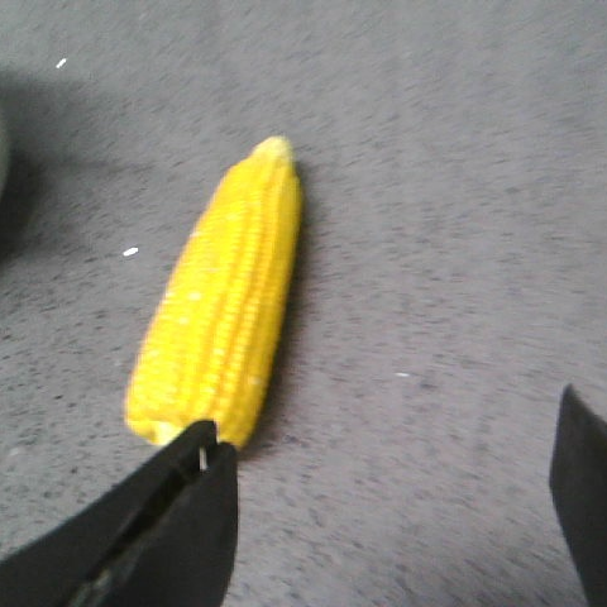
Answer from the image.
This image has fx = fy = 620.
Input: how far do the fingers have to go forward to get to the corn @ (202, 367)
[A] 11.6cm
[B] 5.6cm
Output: [A]
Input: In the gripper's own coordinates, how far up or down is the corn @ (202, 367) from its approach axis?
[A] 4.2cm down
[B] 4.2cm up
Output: [A]
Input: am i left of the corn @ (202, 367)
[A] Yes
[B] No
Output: [B]
